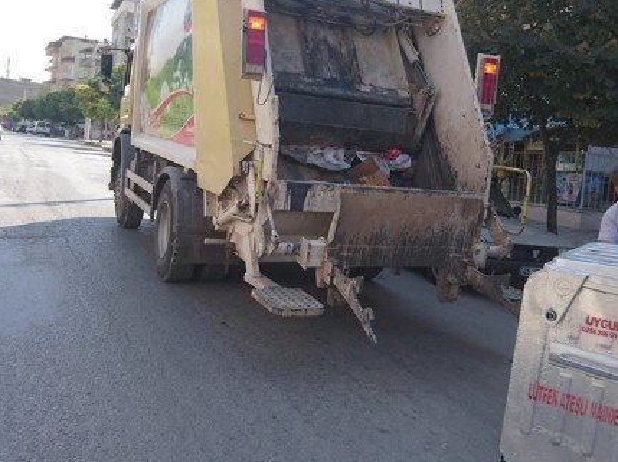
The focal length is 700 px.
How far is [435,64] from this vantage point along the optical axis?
6.15m

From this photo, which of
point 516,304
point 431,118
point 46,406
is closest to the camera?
point 46,406

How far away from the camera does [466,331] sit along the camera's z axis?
20.3 ft

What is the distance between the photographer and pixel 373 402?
170 inches

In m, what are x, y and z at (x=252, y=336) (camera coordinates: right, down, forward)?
(-0.43, 0.81, 5.49)

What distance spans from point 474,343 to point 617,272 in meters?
3.20

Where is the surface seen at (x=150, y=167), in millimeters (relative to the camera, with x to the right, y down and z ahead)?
(-1922, -780, 8635)

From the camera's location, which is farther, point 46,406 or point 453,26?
point 453,26

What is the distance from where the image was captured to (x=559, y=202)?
54.6 ft

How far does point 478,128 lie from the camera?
5606mm

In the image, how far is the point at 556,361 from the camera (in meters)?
2.85

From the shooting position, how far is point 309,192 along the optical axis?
495 cm

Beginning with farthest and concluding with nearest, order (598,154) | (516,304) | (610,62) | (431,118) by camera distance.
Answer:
1. (598,154)
2. (610,62)
3. (431,118)
4. (516,304)

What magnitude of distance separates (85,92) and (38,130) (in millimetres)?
28837

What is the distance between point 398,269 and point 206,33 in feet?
8.25

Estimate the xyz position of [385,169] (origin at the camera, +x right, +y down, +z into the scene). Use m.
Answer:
(0.67, -0.54, 6.02)

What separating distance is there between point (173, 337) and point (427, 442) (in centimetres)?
228

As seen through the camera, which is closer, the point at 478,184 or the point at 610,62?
the point at 478,184

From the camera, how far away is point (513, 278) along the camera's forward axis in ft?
24.3

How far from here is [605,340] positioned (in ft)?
8.93

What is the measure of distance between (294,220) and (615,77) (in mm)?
5506

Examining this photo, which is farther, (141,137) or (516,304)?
(141,137)

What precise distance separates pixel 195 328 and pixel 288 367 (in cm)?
107
